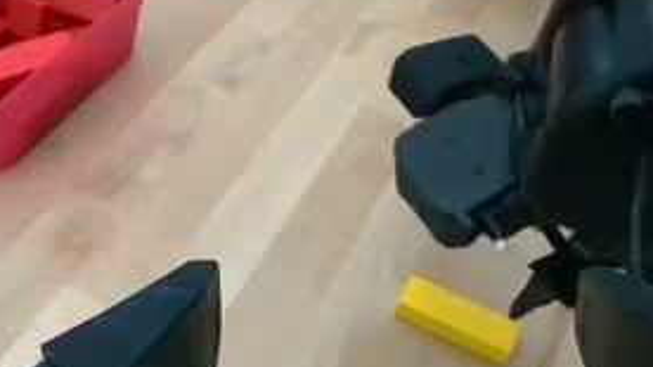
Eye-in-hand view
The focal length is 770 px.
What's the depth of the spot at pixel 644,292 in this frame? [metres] about 0.094 metres
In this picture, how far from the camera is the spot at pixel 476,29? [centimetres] about 70.7 centimetres
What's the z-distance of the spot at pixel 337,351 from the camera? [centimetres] about 46.6 centimetres
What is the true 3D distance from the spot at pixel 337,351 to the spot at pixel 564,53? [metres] about 0.265 metres
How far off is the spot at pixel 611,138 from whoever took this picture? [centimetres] about 23.6 centimetres
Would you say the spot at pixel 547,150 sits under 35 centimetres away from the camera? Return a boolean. true
